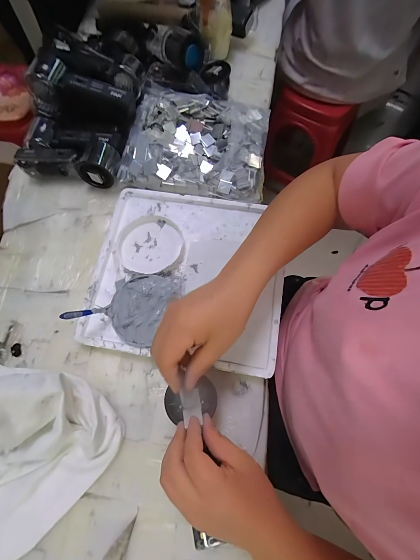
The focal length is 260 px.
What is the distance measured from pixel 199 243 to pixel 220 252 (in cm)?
3.6

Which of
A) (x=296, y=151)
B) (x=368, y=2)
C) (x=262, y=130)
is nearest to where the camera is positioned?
(x=262, y=130)

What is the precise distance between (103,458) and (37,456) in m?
0.071

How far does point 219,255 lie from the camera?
1.307 ft

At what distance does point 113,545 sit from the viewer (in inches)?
11.23

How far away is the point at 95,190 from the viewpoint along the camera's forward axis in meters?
0.456

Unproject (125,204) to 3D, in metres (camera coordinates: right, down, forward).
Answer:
(-0.139, -0.124, 0.434)

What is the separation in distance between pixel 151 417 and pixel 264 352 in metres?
0.167

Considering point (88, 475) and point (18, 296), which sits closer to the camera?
point (88, 475)

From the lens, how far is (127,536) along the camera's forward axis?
0.943 ft

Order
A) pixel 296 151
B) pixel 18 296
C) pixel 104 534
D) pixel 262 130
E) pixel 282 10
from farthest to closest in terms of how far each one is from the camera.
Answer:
1. pixel 296 151
2. pixel 282 10
3. pixel 262 130
4. pixel 18 296
5. pixel 104 534

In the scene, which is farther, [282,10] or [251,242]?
[282,10]

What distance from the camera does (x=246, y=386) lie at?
34.7 centimetres

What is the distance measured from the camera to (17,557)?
0.282m

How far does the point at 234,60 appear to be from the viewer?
52.3 centimetres

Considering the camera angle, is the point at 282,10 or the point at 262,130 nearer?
the point at 262,130

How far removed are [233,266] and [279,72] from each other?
0.871m

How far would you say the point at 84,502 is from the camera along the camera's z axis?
302mm

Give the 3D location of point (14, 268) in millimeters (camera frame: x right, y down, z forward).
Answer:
(-313, -19, 424)

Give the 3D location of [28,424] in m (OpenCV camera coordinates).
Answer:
(-0.187, 0.150, 0.273)

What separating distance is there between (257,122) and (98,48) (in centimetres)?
31.9

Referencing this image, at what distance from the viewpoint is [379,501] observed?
0.198 m

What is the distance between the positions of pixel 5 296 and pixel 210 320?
35.5cm
